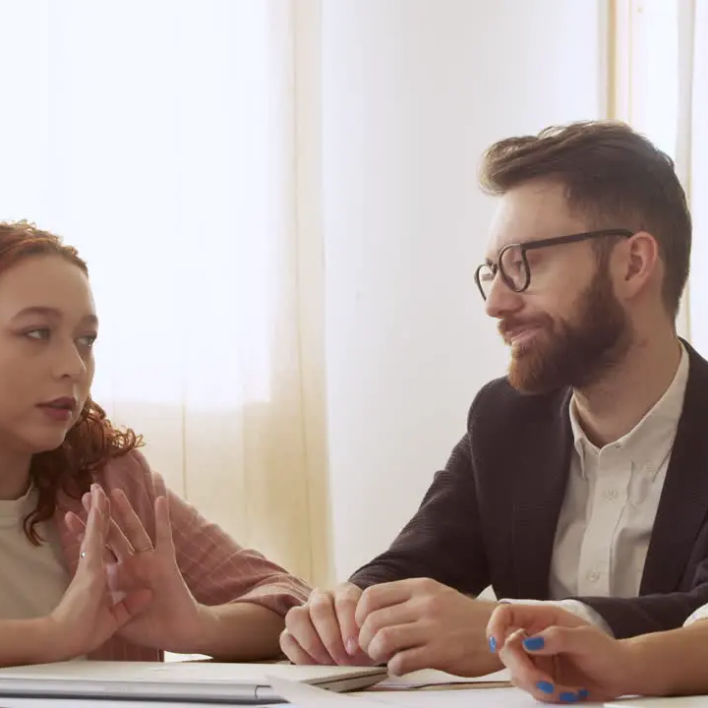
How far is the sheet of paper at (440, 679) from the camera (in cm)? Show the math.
Endpoints: (372, 687), (510, 683)
Real size ≈ 13.7 cm
Size in pixels = √((510 − 372)² + (687 − 683)²) = 138 px
Focal length ≈ 1290 px
Distance = focal length × real size ÷ size in pixels = 1290 × 13.7 ÷ 138 = 128.1 cm
